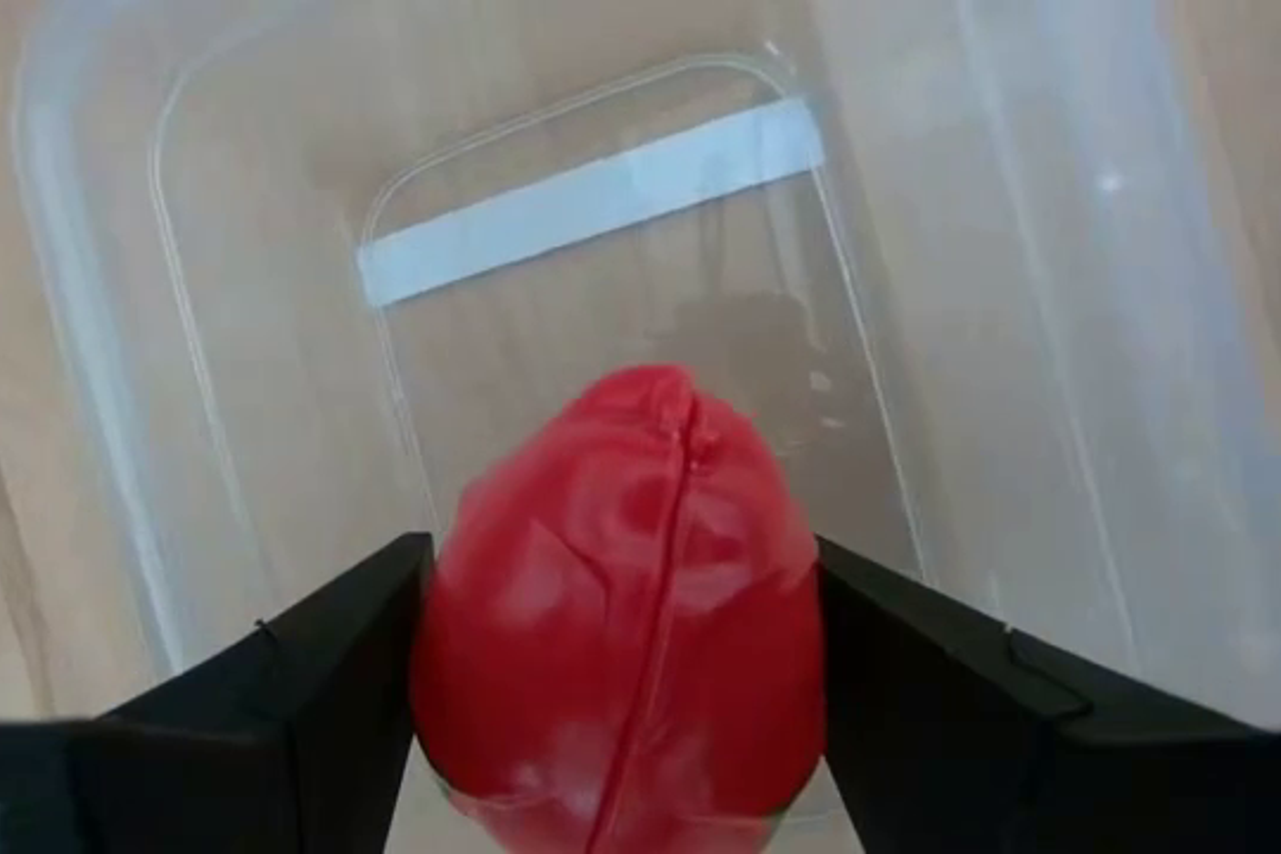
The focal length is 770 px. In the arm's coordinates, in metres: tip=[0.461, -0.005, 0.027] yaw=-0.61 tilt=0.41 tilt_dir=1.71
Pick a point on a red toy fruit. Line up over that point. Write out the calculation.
Red toy fruit: pixel (622, 606)
Where the gripper would land: (601, 561)
Offset right in the picture ≈ 0.009 m
Offset up in the picture ≈ 0.004 m
Picture right, in the arm's axes = (cos(yaw), sin(yaw)) = (cos(-0.61), sin(-0.61)) = (0.820, -0.573)
Picture up, in the arm's axes = (-sin(yaw), cos(yaw)) = (0.573, 0.820)
Move = offset right · picture right + offset up · picture up = 0.009 · (0.820, -0.573) + 0.004 · (0.573, 0.820) = (0.010, -0.002) m
Target = tip + move = (0.461, -0.005) + (0.010, -0.002) = (0.471, -0.007) m
Distance to move = √(0.010² + (-0.002)²) = 0.010 m
Lined up to begin with (within 0.02 m)? 0.010 < 0.02, so yes
